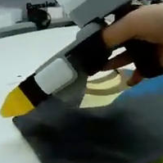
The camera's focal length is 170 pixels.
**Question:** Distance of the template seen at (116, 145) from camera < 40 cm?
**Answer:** Yes

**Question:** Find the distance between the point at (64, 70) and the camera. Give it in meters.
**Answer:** About 0.131 m

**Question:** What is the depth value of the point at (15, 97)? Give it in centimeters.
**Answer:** About 15.3 cm

